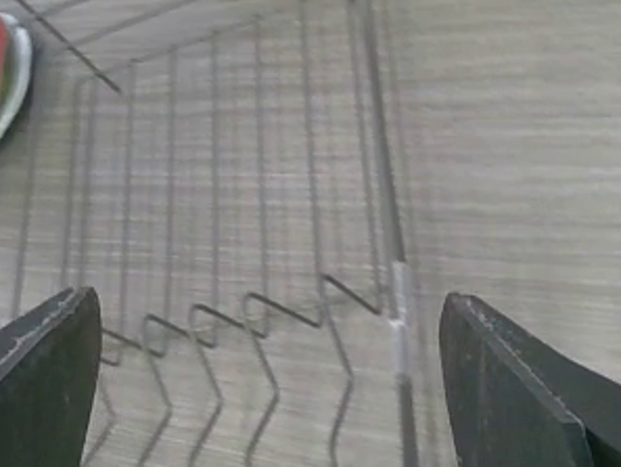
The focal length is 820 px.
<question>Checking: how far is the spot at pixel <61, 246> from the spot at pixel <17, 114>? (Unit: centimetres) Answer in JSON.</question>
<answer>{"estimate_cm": 12.7}</answer>
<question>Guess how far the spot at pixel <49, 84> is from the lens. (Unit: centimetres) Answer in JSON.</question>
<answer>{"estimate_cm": 58.3}</answer>
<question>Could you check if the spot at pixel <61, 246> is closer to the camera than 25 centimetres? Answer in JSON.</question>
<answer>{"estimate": false}</answer>
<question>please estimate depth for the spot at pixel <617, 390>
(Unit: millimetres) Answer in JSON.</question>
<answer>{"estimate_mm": 97}</answer>
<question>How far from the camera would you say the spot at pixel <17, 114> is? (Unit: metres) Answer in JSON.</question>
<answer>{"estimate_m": 0.586}</answer>
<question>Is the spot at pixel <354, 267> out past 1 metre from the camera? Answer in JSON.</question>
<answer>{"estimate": false}</answer>
